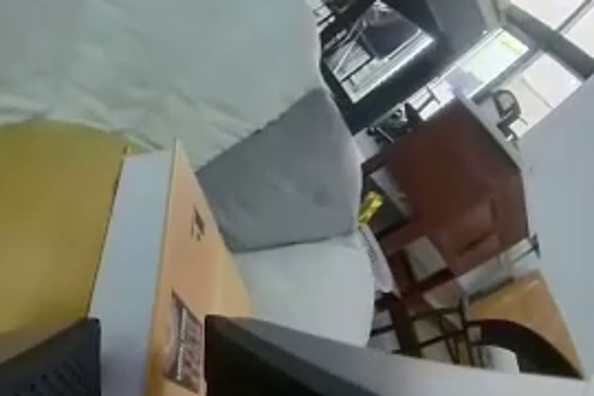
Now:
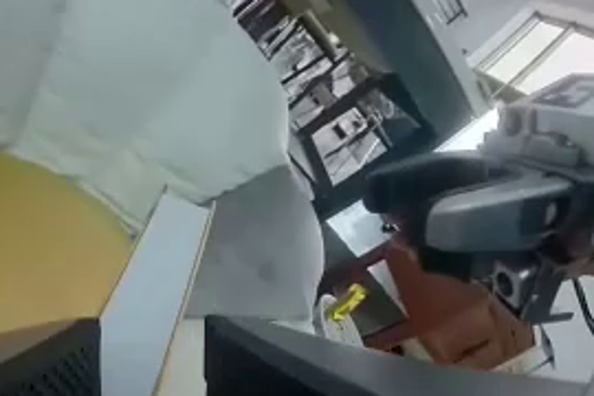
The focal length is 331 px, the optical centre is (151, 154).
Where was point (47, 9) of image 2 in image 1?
out of view
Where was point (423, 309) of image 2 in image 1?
[431, 208]
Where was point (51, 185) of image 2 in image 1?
[105, 145]
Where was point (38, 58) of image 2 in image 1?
[72, 4]
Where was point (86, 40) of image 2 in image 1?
out of view
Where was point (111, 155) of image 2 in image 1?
[156, 100]
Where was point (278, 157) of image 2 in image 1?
[314, 80]
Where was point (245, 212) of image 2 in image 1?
[291, 140]
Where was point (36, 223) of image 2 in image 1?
[108, 190]
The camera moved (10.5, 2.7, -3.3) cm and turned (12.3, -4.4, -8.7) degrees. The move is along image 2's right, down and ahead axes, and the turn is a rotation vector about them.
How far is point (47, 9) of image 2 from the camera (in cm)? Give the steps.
Match in image 1: out of view, so can't triangulate
Depth: about 38.6 cm
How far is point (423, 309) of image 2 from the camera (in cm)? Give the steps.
Match in image 1: (431, 208)
Lens distortion: too large to triangulate
Depth: about 81.5 cm
